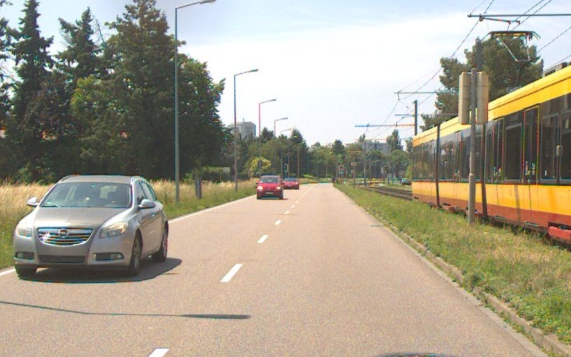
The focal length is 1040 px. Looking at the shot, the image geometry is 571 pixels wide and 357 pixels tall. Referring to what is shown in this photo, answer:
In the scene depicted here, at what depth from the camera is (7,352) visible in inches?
367

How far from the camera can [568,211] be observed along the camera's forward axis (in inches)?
734

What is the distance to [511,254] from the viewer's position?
16828 mm

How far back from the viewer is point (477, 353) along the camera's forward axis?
9.37 meters

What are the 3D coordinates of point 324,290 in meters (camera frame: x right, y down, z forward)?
(0.54, 1.48, 14.43)

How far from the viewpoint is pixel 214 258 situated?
19706 millimetres

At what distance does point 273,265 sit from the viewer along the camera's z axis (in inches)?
723

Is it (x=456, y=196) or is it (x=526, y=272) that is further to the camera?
(x=456, y=196)

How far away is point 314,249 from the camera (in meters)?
22.4

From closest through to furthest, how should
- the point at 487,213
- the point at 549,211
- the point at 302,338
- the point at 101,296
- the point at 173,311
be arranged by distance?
the point at 302,338 < the point at 173,311 < the point at 101,296 < the point at 549,211 < the point at 487,213

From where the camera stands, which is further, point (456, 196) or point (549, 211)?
point (456, 196)

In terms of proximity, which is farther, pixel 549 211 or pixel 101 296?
pixel 549 211

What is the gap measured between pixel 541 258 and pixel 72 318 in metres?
7.18

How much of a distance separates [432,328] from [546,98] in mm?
10733

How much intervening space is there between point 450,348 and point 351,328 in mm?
1527

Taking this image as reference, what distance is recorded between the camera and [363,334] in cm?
1043

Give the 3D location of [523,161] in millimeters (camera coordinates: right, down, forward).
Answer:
(5295, -357, 22786)

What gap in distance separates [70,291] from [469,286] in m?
5.52

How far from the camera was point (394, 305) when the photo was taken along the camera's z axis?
41.8ft

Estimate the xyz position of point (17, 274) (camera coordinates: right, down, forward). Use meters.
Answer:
(-4.23, 1.44, 16.72)

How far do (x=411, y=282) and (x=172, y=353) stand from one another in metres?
6.94

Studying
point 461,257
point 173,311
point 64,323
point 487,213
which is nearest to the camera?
point 64,323

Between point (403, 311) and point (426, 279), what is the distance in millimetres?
3872
